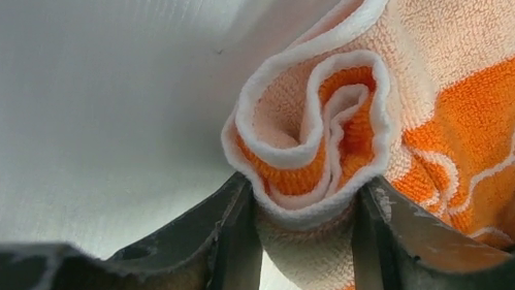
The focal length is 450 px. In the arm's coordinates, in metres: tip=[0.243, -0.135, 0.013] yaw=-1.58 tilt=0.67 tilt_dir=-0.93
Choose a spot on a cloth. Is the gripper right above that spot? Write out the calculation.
Cloth: pixel (494, 56)
Where the gripper would land: (293, 150)
Offset right in the image ~ 0.071 m
Offset up in the image ~ 0.027 m
Image right, in the arm's axes = (cos(yaw), sin(yaw)) = (cos(-1.58), sin(-1.58)) = (-0.009, -1.000)
Image up, in the arm's axes = (-sin(yaw), cos(yaw)) = (1.000, -0.009)
Move = offset right * image right + offset up * image up = 0.071 * (-0.009, -1.000) + 0.027 * (1.000, -0.009) = (0.026, -0.071) m
Goal = tip + move = (0.243, -0.135) + (0.026, -0.071) = (0.269, -0.206) m
Distance to move = sqrt(0.026**2 + (-0.071)**2) = 0.076 m
Lined up (within 0.02 m)? 0.076 >= 0.02, so no
